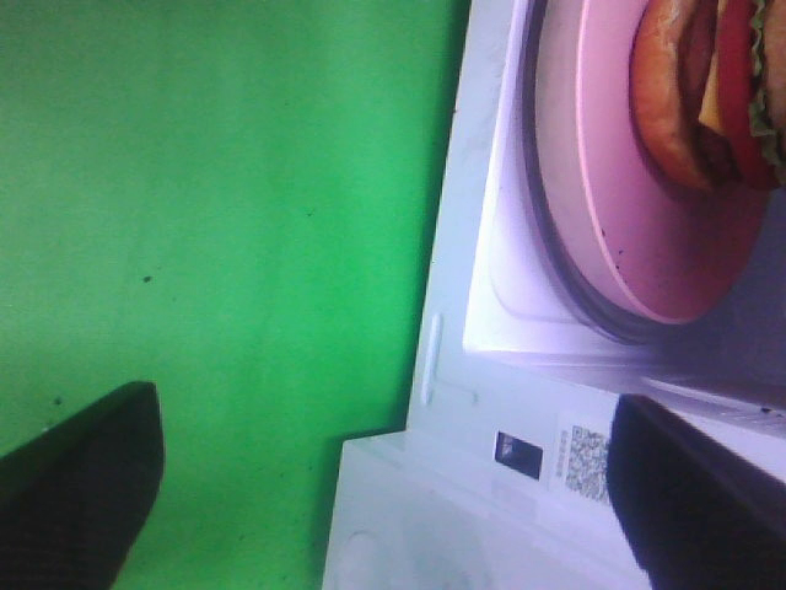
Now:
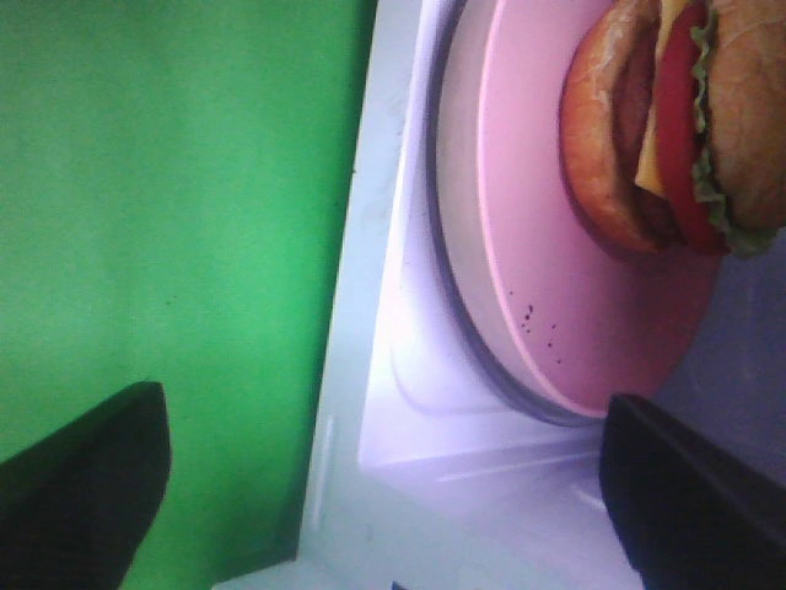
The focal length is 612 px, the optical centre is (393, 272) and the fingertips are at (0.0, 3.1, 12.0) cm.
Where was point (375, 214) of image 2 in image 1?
[476, 145]
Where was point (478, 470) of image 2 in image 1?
[562, 363]
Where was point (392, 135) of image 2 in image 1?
[492, 77]
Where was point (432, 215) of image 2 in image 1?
[527, 145]
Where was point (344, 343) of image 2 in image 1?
[448, 254]
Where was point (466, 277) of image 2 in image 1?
[558, 193]
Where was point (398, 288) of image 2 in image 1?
[495, 208]
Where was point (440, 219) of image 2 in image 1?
[535, 146]
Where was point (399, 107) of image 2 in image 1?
[499, 54]
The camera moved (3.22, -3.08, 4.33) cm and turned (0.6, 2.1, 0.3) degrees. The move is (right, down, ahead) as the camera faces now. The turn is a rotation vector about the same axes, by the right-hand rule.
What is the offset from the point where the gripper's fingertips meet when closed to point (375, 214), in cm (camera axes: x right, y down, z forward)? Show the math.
In image 1: (476, 145)
Lens distortion: small
Without the rotation = (476, 145) rotated by (-0.6, -2.1, -0.3) degrees = (452, 152)
Parallax in x = 452 - 375 = 77 px
Pixels from centre = 452 - 393 = 59 px
Depth = (focal length * move right - pixels from centre * move ahead) / parallax = (612 * 3.22 - 59 * 4.33) / 77 = (1970.64 - 255.47) / 77 = 1715.17 / 77 = 22.3 cm
Right of the camera = (x - centre x) * depth / focal length = (375 - 393) * 22.3 / 612 = -0.7 cm
Down from the camera = (y - centre y) * depth / focal length = (214 - 272) * 22.3 / 612 = -2.1 cm
From the fingertips = (right, down, depth) - fingertips = (-0.7, -2.1, 22.3) - (0.0, 3.1, 12.0) = (-0.7, -5.2, 10.3) cm
Between the fingers? no
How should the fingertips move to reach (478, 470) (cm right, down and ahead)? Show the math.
In image 1: (562, 363)
Lens distortion: small
Without the rotation = (562, 363) rotated by (-0.6, -2.1, -0.3) degrees = (539, 368)
Parallax in y = 368 - 470 = -102 px
Pixels from centre = 368 - 272 = 96 px
Depth = (focal length * move down - pixels from centre * move ahead) / parallax = (612 * (-3.08) - 96 * 4.33) / (-102) = (-1884.96 - 415.68) / (-102) = -2300.64 / (-102) = 22.6 cm
Right of the camera = (x - centre x) * depth / focal length = (478 - 393) * 22.6 / 612 = 3.1 cm
Down from the camera = (y - centre y) * depth / focal length = (470 - 272) * 22.6 / 612 = 7.3 cm
From the fingertips = (right, down, depth) - fingertips = (3.1, 7.3, 22.6) - (0.0, 3.1, 12.0) = (3.1, 4.2, 10.6) cm
Between the fingers? no
